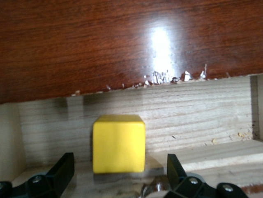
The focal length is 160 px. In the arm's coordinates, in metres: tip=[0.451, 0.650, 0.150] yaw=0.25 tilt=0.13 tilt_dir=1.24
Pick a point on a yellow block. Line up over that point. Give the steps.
Yellow block: pixel (119, 143)
Going straight down, the gripper lands at: (122, 157)
Gap right in the picture ≈ -0.002 m
Gap up in the picture ≈ 0.019 m
Picture right, in the arm's axes = (cos(yaw), sin(yaw)) = (cos(0.25), sin(0.25)) = (0.969, 0.247)
Picture up, in the arm's axes = (-sin(yaw), cos(yaw)) = (-0.247, 0.969)
Move = gap right × picture right + gap up × picture up = -0.002 × (0.969, 0.247) + 0.019 × (-0.247, 0.969) = (-0.007, 0.018) m
Goal = tip + move = (0.451, 0.650) + (-0.007, 0.018) = (0.444, 0.668) m
Distance to move = √((-0.007)² + 0.018²) = 0.019 m
Lined up before moving (within 0.02 m)? 0.019 < 0.02, so yes
